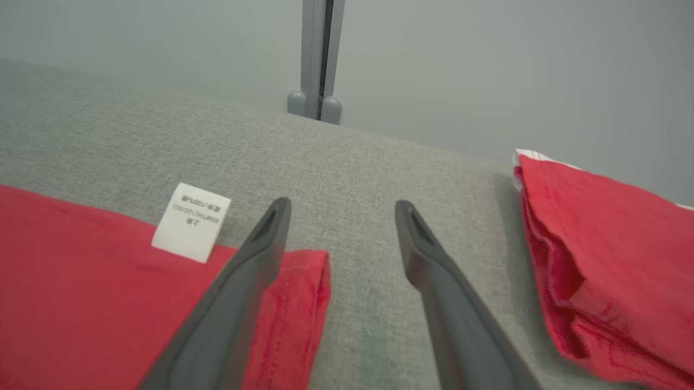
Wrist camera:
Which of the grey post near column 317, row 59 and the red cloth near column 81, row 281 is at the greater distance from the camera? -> The grey post
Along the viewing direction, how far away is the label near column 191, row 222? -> Approx. 11.9 cm
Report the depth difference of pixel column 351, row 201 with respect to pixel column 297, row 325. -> Approx. 7.0 cm
